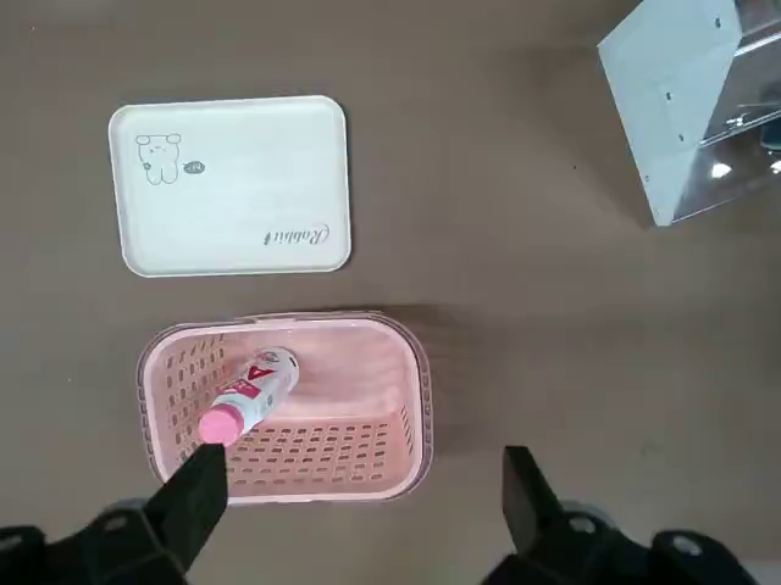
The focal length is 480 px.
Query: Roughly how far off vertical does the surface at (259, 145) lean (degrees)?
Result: Approx. 89 degrees
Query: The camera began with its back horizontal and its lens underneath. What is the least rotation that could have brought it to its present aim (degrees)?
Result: Approx. 8 degrees
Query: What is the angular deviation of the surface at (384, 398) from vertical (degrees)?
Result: Approx. 86 degrees
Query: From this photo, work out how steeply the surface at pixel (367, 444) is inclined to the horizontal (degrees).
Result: Approx. 83 degrees
